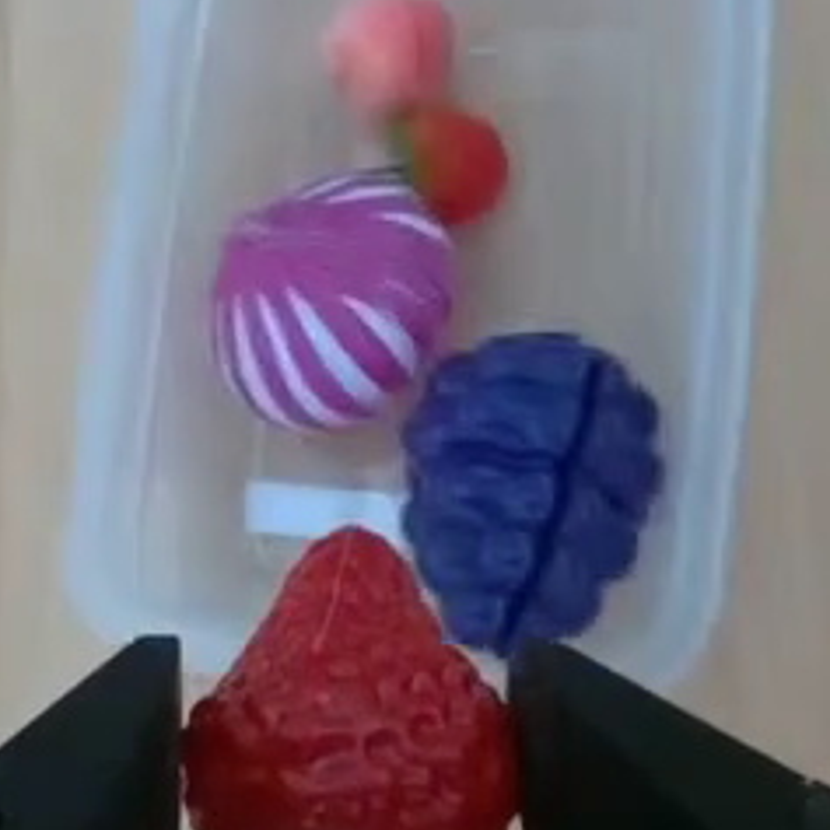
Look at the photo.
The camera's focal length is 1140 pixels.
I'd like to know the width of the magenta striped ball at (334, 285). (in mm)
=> 47 millimeters
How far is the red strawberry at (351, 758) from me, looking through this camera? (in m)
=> 0.096 meters
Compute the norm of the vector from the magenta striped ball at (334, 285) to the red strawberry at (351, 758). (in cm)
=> 13.8 centimeters
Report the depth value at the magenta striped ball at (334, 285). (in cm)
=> 21.8 centimeters
